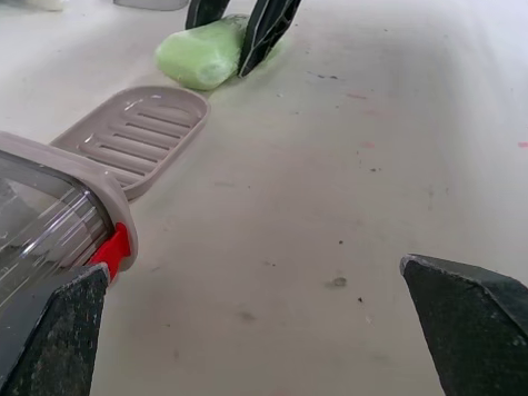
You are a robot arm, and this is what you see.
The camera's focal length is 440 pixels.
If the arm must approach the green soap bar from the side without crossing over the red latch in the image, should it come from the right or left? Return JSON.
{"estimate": "right"}
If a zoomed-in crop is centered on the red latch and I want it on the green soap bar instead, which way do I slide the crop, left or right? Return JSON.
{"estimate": "right"}
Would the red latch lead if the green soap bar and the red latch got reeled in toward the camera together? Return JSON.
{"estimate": "yes"}
